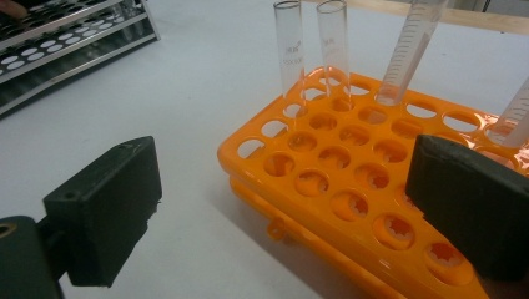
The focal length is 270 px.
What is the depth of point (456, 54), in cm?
29.4
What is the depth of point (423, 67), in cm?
28.4
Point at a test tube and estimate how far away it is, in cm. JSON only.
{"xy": [337, 65], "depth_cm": 16.2}
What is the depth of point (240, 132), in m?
0.180
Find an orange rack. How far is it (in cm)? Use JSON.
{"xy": [316, 165], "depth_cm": 15.2}
